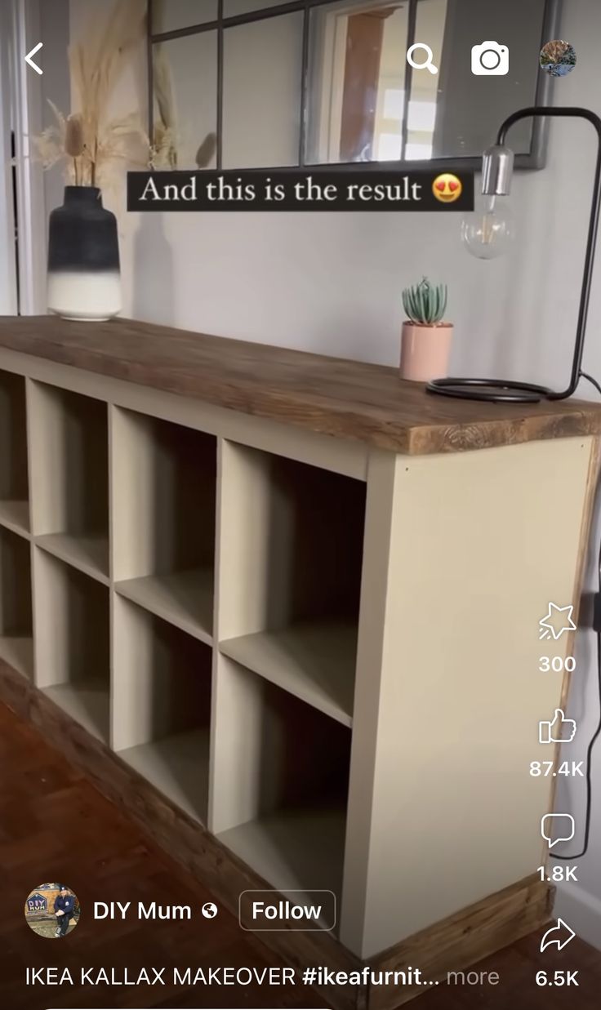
Range to the round lamp base near (489,390), in m? Leave out the unit.
2.12
bigger one? the round lamp base near (489,390) vs the black and white vase
black and white vase
If you measured the shelf cube compartment near (291,574) with a tape, what would you get along its longest side, in m? Leave out the unit.
0.41
I'm wondering how far the black and white vase near (84,258) is from the shelf cube compartment near (291,574). (in m) Leave out the unit.
0.85
Could you figure out which of the exposed light bulb and the black and white vase is farther away?
black and white vase
